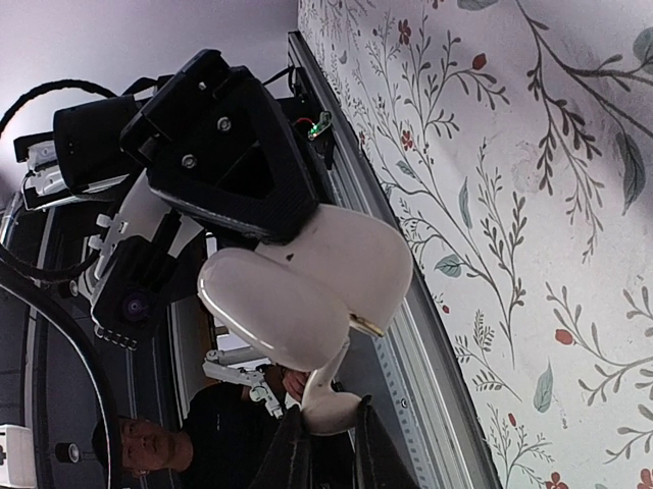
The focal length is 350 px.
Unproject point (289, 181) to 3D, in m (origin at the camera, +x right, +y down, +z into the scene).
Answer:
(-0.012, -0.019, 0.110)

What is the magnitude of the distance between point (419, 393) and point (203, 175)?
26.1cm

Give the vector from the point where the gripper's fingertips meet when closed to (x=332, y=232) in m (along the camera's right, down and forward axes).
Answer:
(0.000, -0.055, 0.007)

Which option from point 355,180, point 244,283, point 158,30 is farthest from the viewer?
point 158,30

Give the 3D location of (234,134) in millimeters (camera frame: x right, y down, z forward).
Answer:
(-39, -44, 136)

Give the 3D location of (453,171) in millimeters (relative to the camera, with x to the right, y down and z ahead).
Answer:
(72, -41, 189)

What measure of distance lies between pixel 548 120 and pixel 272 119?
0.108m

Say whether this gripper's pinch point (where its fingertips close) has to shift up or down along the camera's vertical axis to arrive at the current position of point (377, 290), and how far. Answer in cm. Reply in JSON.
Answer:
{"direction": "up", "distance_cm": 4.0}

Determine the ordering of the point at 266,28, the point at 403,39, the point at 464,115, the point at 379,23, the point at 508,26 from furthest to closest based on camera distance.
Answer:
the point at 266,28 → the point at 379,23 → the point at 403,39 → the point at 464,115 → the point at 508,26

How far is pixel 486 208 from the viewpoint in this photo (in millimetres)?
166

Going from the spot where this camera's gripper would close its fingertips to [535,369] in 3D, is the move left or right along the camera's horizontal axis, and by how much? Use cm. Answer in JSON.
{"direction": "right", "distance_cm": 9.9}

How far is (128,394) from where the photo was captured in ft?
9.998

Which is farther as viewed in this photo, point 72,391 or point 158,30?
point 72,391

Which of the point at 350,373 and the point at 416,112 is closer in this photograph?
the point at 416,112

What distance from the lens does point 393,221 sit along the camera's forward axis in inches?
11.80

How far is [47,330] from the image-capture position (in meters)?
2.163

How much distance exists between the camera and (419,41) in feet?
0.615

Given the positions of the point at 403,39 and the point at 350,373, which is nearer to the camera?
the point at 403,39

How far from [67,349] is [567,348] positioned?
3261 millimetres

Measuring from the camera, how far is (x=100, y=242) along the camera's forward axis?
0.510 ft

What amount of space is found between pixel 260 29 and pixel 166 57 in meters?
0.183

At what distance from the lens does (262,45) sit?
58.0 cm

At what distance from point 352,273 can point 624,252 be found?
0.312ft

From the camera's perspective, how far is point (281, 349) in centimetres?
7.8

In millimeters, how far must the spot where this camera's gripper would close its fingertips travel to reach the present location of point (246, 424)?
1026

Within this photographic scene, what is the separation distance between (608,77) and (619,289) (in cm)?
7.3

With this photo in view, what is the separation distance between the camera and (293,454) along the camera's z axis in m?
0.067
